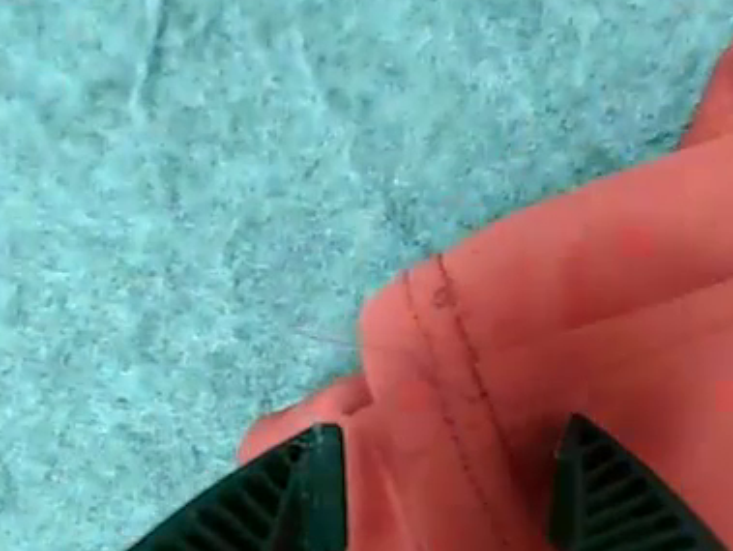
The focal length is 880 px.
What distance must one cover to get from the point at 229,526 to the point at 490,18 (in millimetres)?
92

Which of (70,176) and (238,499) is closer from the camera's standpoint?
(238,499)

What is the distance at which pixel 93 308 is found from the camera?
0.549 feet

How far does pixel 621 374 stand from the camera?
0.147m

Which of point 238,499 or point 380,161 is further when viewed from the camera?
point 380,161

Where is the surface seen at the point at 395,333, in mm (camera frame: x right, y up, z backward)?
(5, -10, -153)

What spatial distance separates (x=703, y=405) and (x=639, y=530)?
0.051m

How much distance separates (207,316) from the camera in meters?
0.168

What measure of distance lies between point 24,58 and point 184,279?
4.6cm

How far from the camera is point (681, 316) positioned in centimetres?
14.4

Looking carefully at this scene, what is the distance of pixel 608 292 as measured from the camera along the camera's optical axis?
14.5 cm

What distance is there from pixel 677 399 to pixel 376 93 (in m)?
0.073

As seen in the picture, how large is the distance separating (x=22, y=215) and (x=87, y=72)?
0.096 feet

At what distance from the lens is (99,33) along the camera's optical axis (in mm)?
148

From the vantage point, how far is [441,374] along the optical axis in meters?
0.151

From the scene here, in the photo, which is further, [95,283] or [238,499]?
[95,283]

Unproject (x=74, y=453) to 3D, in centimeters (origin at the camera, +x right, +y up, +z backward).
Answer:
(-6.0, -3.6, -17.9)

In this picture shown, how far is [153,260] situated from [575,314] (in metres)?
0.077

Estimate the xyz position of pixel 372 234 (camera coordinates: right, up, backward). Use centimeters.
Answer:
(0.1, 0.7, -16.2)

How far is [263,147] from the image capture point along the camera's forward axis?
15.5 cm

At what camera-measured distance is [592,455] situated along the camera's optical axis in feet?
0.396
